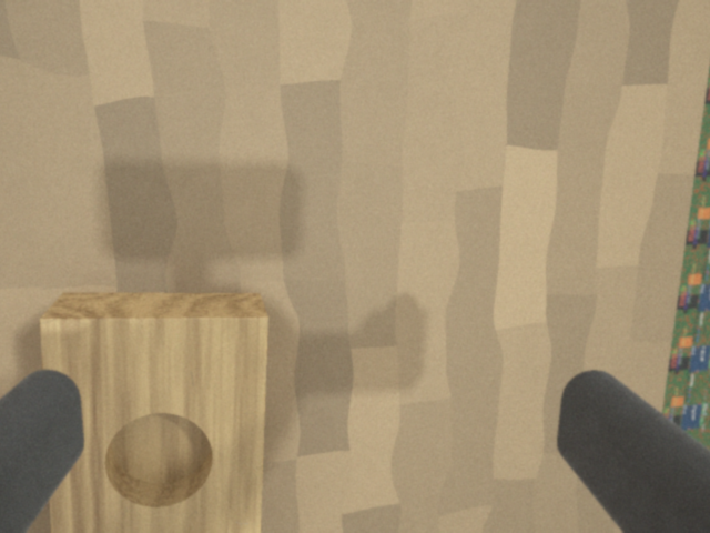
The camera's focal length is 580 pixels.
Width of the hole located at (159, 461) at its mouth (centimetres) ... 4 centimetres
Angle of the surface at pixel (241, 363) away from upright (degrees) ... 90°
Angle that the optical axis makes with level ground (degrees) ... 71°
